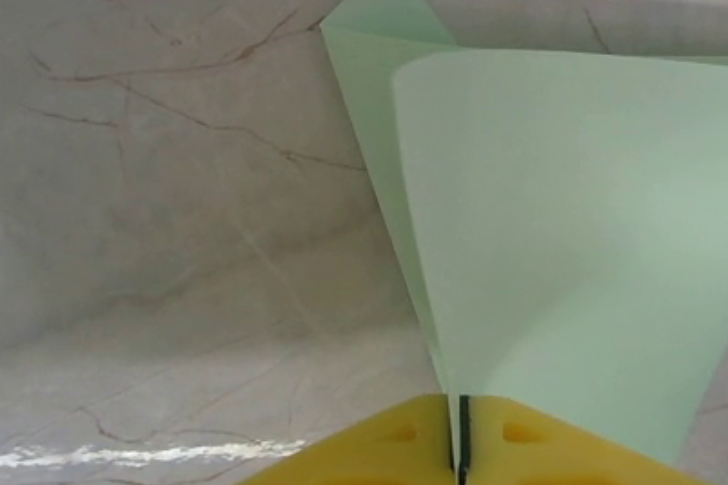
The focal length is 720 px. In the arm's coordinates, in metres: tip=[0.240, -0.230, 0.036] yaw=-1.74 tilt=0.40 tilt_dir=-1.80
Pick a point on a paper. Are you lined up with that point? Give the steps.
Paper: pixel (585, 204)
Going straight down, the gripper lands at: (408, 338)
Offset right in the image ≈ 0.028 m
Offset up in the image ≈ 0.018 m
Image right, in the arm's axes = (cos(yaw), sin(yaw)) = (cos(-1.74), sin(-1.74)) = (-0.168, -0.986)
Image up, in the arm's axes = (-sin(yaw), cos(yaw)) = (0.986, -0.168)
Move = offset right × image right + offset up × image up = 0.028 × (-0.168, -0.986) + 0.018 × (0.986, -0.168) = (0.013, -0.031) m
Goal = tip + move = (0.240, -0.230) + (0.013, -0.031) = (0.253, -0.261) m
Length of the move = √(0.013² + (-0.031)²) = 0.034 m
Lined up (within 0.02 m)? 0.034 ≥ 0.02, so no
